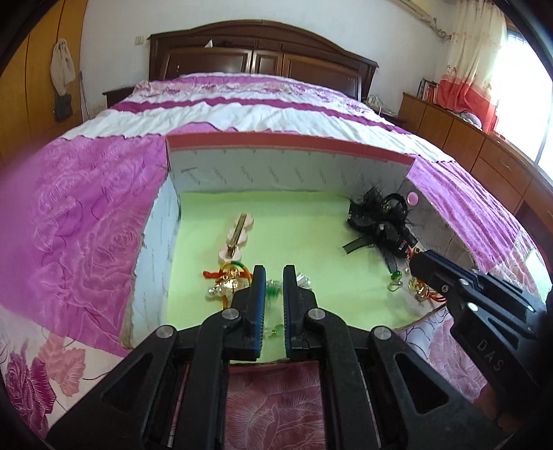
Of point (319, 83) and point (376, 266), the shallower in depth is point (376, 266).
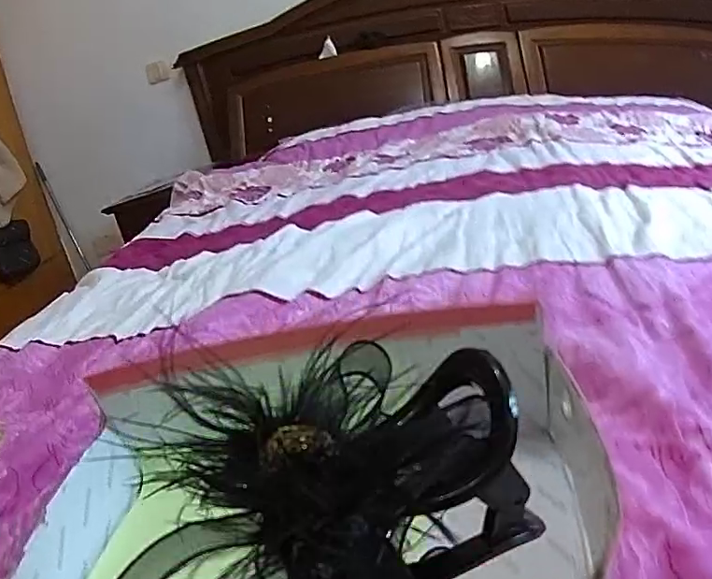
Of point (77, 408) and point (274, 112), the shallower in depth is point (77, 408).
